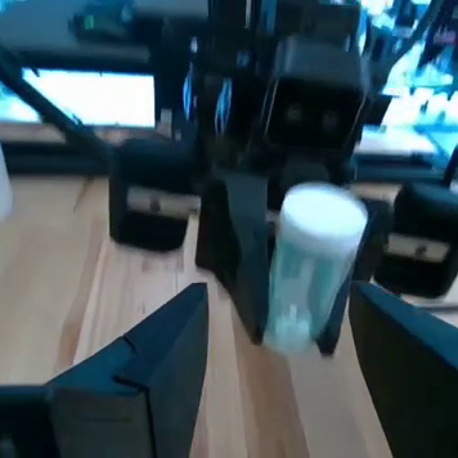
Prompt: Suppose the left side of the image were blacked out. Would the white cap at (x=322, y=220) be hidden?
Response: no

Prompt: To slide the white cap at (x=322, y=220) toward the centre of the photo, which side of it should I push, left or right?
Response: right

